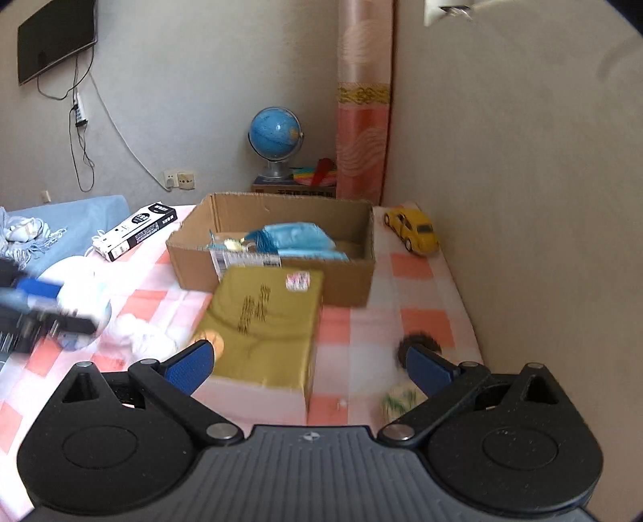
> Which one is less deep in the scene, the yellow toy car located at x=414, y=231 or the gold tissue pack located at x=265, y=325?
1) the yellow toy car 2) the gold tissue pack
2) the gold tissue pack
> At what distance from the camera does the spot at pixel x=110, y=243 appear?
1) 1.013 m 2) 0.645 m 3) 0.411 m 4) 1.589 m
3) 0.411 m
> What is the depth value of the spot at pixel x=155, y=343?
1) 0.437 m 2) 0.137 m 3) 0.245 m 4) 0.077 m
3) 0.245 m
